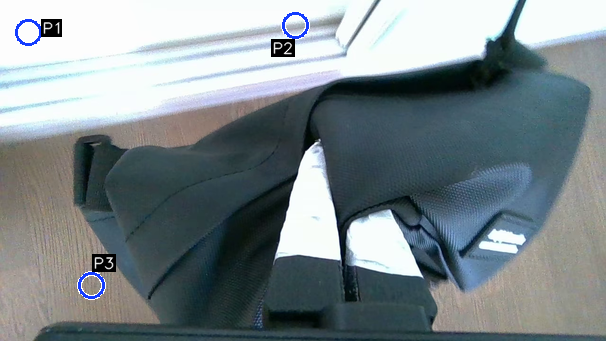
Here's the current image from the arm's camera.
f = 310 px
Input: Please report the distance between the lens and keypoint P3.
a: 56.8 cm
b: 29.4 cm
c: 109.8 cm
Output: a
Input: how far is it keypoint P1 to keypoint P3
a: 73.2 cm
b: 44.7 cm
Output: b
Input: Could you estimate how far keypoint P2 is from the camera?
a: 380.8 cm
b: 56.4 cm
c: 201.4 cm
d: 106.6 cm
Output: b
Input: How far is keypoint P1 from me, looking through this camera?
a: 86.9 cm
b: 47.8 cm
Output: b
